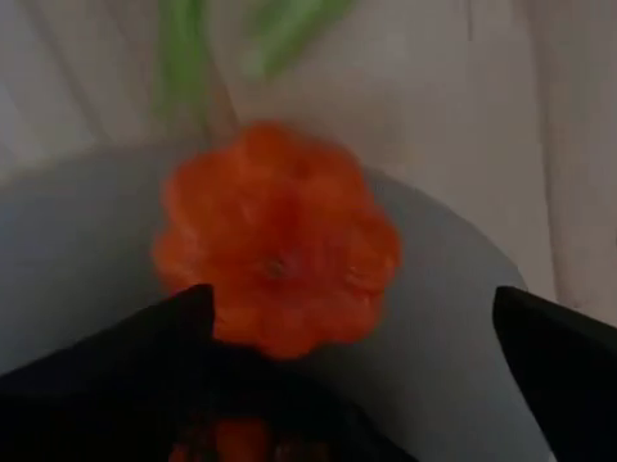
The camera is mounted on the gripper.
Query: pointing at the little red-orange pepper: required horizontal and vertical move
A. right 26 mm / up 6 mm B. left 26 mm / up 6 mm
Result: B
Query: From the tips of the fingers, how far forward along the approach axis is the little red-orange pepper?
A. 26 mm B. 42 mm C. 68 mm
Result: A
